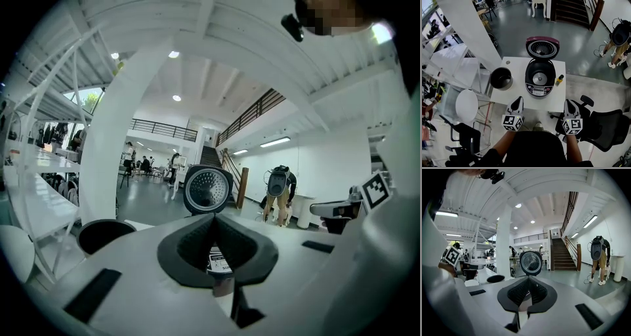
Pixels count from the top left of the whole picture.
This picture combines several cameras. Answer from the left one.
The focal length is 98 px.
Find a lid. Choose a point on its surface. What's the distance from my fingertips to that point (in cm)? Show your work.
Where the fingertips would meet: at (219, 211), depth ~ 11.0 cm
Lid: at (206, 189), depth ~ 51.4 cm
Forward = object depth - fingertip depth = 51.4 - 11.0 = 40.4 cm
Right of the fingertips ~ -3.8 cm
Down from the fingertips ~ 7.4 cm
Distance = sqrt(forward**2 + right**2 + down**2) = sqrt(40.4**2 + (-3.8)**2 + 7.4**2) = 41.2 cm
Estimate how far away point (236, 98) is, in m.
4.867
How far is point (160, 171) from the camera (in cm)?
496.0
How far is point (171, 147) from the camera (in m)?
5.713
